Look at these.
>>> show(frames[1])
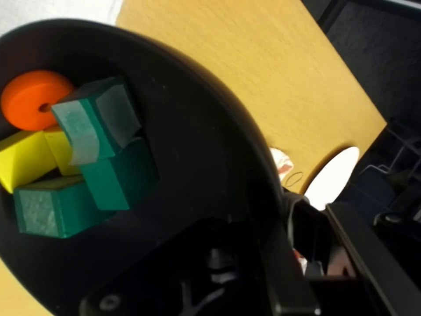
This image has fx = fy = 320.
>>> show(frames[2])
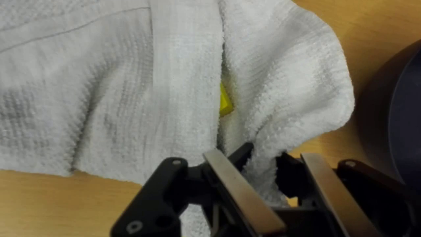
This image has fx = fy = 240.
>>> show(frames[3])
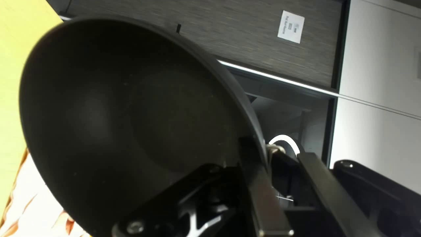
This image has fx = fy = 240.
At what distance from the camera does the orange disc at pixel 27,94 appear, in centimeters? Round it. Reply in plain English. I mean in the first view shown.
I'd estimate 15 cm.
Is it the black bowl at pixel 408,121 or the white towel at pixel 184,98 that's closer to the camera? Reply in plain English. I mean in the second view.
It's the white towel.
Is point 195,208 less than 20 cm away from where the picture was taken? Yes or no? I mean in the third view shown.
yes
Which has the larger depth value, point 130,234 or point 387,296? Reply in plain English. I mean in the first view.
Point 130,234 is further.
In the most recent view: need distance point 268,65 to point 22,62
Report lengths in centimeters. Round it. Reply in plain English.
Roughly 235 cm in a straight line.
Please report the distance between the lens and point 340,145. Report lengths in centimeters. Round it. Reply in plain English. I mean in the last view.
Depth: 249 cm.
